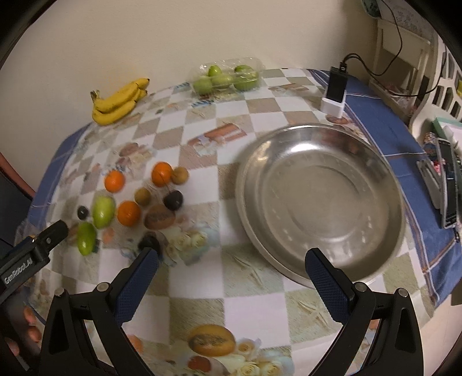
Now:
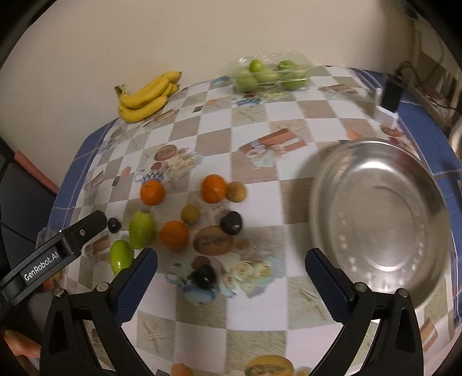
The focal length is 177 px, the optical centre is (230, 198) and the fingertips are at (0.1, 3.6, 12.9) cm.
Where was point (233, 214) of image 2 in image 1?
[175, 193]
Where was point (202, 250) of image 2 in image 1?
[150, 226]
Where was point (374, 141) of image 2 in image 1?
[310, 126]
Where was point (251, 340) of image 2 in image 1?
[191, 308]
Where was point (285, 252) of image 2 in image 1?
[219, 224]
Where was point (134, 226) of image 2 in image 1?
[97, 208]
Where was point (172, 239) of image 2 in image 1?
[126, 216]
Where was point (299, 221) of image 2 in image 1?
[232, 197]
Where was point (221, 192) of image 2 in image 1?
[166, 175]
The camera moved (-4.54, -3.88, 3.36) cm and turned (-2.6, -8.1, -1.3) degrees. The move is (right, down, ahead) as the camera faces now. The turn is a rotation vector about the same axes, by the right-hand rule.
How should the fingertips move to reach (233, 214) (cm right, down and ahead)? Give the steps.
Same point in image 1: (175, 193)
Lens distortion: too large to triangulate
Depth ≈ 20.4 cm
Right of the camera = (x - centre x) · depth / focal length = (233 - 230) · 20.4 / 177 = 0.3 cm
Down from the camera = (y - centre y) · depth / focal length = (214 - 198) · 20.4 / 177 = 1.8 cm
Offset = (right, down, depth) - fingertips = (0.3, 1.8, 20.4) - (0.1, 3.6, 12.9) = (0.2, -1.8, 7.5) cm
Is that point where the fingertips would close? no
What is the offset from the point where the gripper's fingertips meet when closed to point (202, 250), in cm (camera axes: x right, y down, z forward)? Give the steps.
Same point in image 1: (150, 226)
Lens distortion: small
With the camera's turn undone = (150, 226) rotated by (2.6, 8.1, 1.3) degrees = (178, 215)
Parallax in y = 215 - 250 = -35 px
Pixels from centre = 215 - 198 = 17 px
Depth = (focal length · move down - pixels from centre · move ahead) / parallax = (177 · (-3.88) - 17 · 3.36) / (-35) = (-686.76 - 57.12) / (-35) = -743.88 / (-35) = 21.3 cm
Right of the camera ≈ -3.4 cm
Down from the camera ≈ 6.5 cm
Offset = (right, down, depth) - fingertips = (-3.4, 6.5, 21.3) - (0.1, 3.6, 12.9) = (-3.5, 2.9, 8.4) cm
Is that point where the fingertips would close? no
